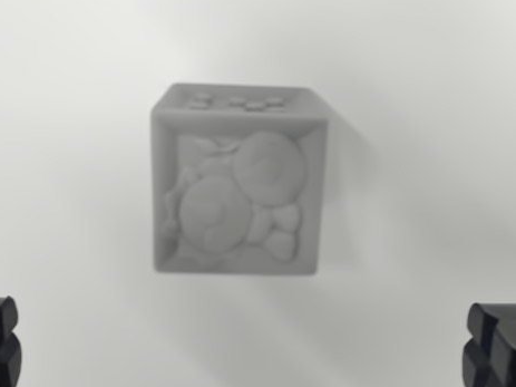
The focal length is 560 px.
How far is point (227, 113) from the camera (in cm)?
17.1
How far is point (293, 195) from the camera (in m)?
0.177
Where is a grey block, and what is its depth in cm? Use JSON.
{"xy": [239, 151], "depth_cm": 17.4}
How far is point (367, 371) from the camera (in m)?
0.254
